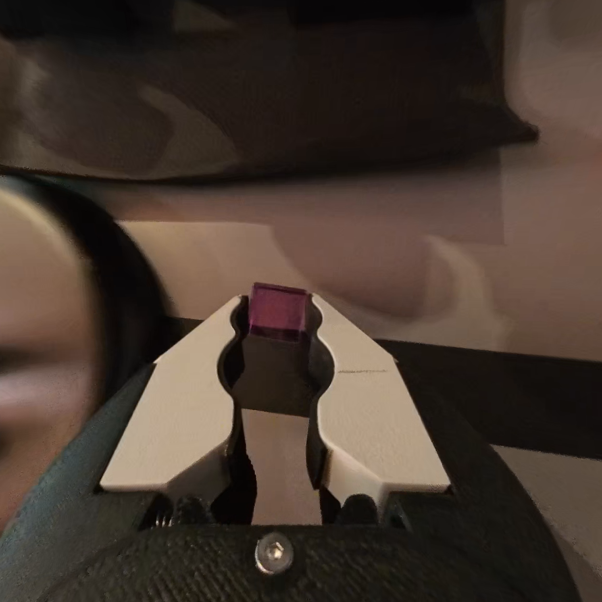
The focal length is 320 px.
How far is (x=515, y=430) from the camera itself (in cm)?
17.0

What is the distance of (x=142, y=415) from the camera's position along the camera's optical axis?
74 millimetres

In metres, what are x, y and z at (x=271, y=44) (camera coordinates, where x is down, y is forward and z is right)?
(-0.155, 0.212, -0.019)

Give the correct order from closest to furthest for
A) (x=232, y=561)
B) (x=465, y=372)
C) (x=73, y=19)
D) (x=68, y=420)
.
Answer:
(x=232, y=561), (x=68, y=420), (x=465, y=372), (x=73, y=19)

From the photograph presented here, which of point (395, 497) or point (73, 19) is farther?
point (73, 19)

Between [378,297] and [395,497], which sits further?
[378,297]

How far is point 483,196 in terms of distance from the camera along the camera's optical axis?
19.5 cm

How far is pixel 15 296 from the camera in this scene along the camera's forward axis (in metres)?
0.16

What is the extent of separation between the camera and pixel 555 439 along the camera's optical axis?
6.64 inches

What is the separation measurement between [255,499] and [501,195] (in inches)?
8.53

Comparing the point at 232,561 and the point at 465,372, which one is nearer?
the point at 232,561

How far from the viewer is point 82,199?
19.4 cm

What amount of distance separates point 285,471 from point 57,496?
0.14 meters

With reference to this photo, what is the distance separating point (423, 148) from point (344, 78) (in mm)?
67

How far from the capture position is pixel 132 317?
169 mm

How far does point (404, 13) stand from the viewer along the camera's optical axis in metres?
0.21

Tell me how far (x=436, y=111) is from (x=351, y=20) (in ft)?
0.26

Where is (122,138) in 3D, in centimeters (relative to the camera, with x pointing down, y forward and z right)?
(-9.7, 19.6, -10.7)

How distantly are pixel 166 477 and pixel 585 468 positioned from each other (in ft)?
0.67

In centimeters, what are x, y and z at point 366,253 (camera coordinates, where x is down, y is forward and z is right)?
(-2.6, 19.2, 3.7)

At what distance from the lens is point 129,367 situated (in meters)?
0.16

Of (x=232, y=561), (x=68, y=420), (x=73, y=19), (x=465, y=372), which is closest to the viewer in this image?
(x=232, y=561)

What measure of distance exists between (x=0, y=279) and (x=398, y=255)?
22.0 cm
